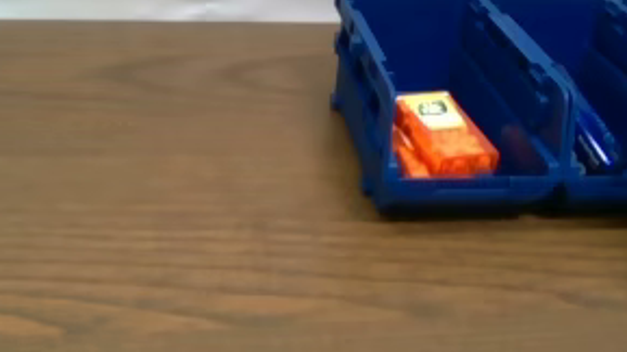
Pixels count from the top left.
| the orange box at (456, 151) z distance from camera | 38.5 cm. |
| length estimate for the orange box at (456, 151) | 6.0 cm. |
